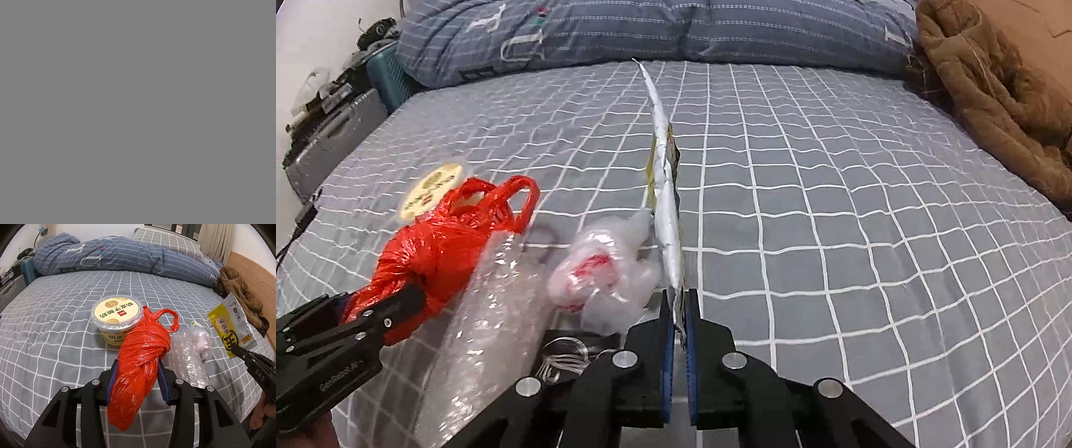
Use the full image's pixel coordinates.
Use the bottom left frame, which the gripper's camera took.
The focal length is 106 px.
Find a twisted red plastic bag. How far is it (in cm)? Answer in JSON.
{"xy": [139, 361], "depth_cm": 9.5}
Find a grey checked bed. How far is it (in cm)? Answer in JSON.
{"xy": [52, 327], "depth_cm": 19.7}
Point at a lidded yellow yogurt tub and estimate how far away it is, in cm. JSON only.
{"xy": [117, 313], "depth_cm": 16.0}
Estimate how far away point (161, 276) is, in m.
0.625
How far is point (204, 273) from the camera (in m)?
0.598
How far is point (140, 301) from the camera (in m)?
0.323
